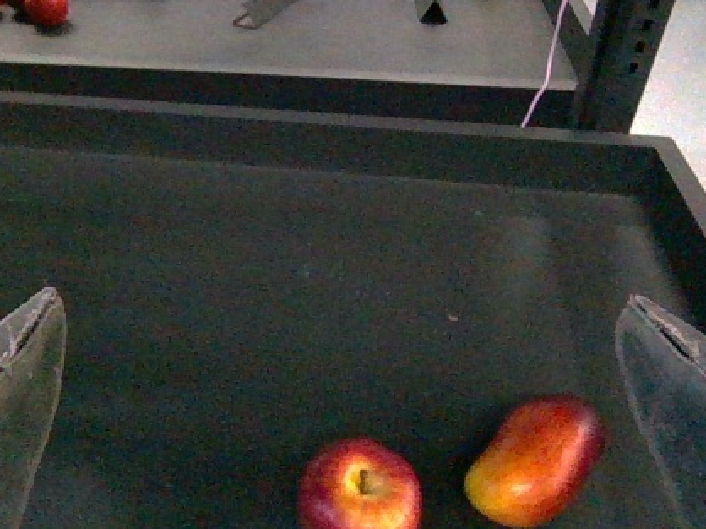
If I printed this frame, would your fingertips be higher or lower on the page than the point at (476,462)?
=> Higher.
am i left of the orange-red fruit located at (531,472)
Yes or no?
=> Yes.
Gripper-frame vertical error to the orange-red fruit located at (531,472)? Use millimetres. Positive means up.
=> -329
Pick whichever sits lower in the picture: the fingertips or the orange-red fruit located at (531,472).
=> The orange-red fruit located at (531,472).
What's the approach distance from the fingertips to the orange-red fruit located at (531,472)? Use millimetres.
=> 208
